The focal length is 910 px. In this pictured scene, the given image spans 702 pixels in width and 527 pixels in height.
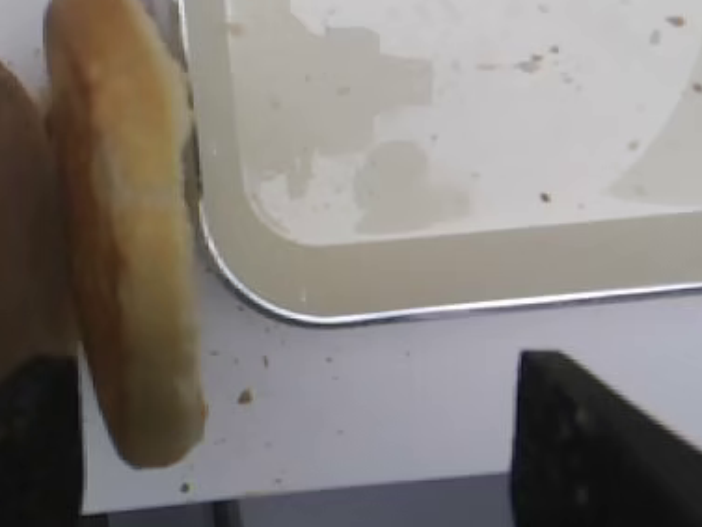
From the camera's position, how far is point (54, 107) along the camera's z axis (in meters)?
0.165

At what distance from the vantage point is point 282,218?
0.219m

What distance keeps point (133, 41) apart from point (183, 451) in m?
0.068

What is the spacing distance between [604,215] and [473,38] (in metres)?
0.056

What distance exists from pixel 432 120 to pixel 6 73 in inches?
3.82

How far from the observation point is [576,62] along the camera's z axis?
21.5 centimetres

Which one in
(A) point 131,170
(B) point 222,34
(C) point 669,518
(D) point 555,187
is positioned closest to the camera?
(C) point 669,518

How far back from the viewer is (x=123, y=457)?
156mm

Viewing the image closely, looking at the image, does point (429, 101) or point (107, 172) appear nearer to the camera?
point (107, 172)

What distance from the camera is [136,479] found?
0.795 ft

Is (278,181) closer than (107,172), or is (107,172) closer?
(107,172)

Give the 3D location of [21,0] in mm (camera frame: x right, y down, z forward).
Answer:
(-73, -58, 196)

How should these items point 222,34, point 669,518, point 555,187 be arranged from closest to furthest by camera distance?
point 669,518 < point 222,34 < point 555,187

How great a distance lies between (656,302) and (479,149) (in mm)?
64

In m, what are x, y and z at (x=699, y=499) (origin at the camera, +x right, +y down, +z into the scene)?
(0.030, 0.020, 0.083)

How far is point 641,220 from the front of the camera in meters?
0.230

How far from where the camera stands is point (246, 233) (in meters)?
0.216

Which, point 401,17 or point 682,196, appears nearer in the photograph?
point 401,17

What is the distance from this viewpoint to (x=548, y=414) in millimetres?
108

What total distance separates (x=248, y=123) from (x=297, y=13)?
0.027 meters

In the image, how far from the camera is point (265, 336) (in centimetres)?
23.3

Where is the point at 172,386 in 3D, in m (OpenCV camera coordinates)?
(-0.027, 0.019, 0.139)

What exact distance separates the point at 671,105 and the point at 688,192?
2.3 centimetres
